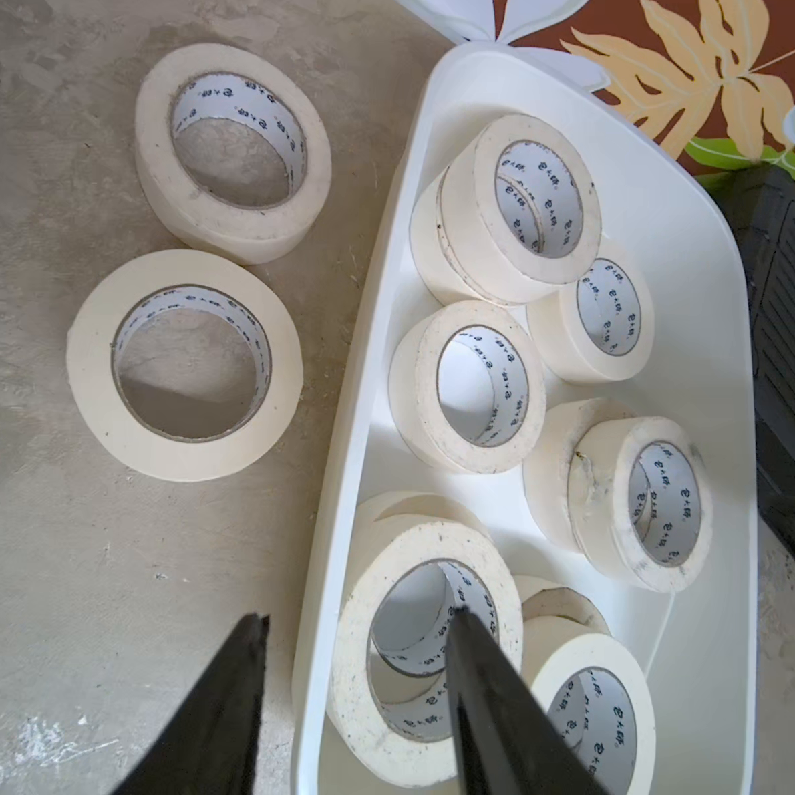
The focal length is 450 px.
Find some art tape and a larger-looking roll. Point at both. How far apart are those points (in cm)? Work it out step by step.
Art tape: pixel (469, 325), depth ≈ 31.5 cm
Larger-looking roll: pixel (505, 225), depth ≈ 29.2 cm
Offset across the image ≈ 6.1 cm
Depth offset = 31.5 - 29.2 = 2.3 cm
Straight-line distance = √(offset across the image² + depth offset²) = √(6.1² + 2.3²) = 6.5 cm
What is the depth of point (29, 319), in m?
0.240
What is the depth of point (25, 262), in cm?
24.3
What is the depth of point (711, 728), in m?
0.314
